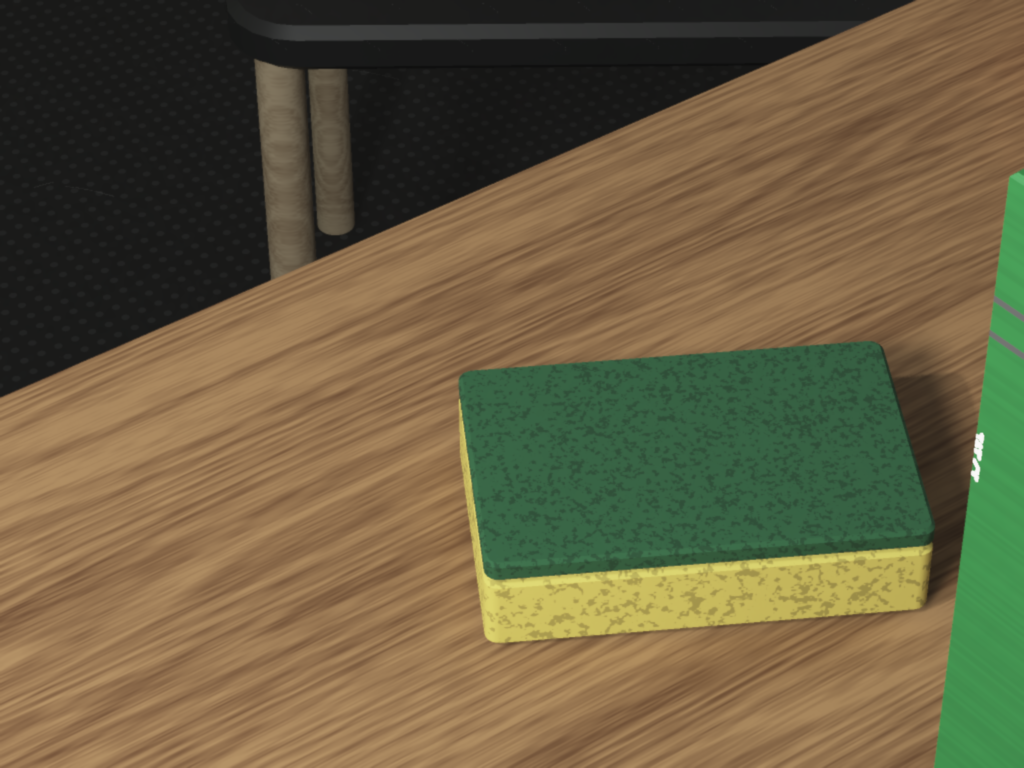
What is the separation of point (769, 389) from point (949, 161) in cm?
14.9

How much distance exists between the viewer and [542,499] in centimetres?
76.8

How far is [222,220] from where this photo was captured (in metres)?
2.338

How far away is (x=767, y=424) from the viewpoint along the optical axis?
788mm

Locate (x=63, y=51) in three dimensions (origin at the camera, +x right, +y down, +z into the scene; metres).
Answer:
(-0.360, -0.267, 2.500)

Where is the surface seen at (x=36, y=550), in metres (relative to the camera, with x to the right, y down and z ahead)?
(-0.122, 0.043, 0.797)

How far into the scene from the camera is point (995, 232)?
0.891 m

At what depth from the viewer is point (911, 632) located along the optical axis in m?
0.774

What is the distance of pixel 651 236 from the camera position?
2.920ft

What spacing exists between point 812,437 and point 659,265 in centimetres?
11.2

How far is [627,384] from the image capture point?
800 millimetres

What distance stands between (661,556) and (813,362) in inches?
3.18

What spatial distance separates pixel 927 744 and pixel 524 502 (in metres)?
0.114

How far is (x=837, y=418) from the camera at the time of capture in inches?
31.08

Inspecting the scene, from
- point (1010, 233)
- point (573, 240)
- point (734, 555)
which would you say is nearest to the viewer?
point (1010, 233)

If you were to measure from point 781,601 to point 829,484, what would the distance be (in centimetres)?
3.1

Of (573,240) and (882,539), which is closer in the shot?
(882,539)

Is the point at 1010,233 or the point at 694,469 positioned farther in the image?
the point at 694,469

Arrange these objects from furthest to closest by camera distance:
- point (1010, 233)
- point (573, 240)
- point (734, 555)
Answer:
1. point (573, 240)
2. point (734, 555)
3. point (1010, 233)

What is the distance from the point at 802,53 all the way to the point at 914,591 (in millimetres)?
239

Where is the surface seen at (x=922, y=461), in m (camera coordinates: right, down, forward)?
(0.108, 0.020, 0.820)

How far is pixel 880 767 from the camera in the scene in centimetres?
74.1
